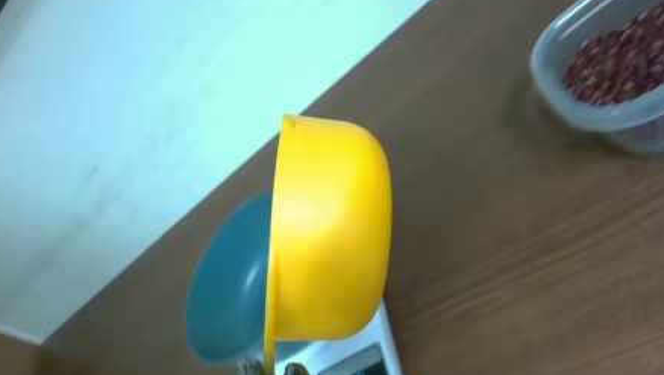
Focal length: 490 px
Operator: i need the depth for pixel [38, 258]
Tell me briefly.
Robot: The depth is 87.7 cm.
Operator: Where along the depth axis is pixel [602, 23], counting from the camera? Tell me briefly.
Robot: Estimated at 37.3 cm.
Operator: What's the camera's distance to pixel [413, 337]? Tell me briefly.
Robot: It's 40.7 cm away.
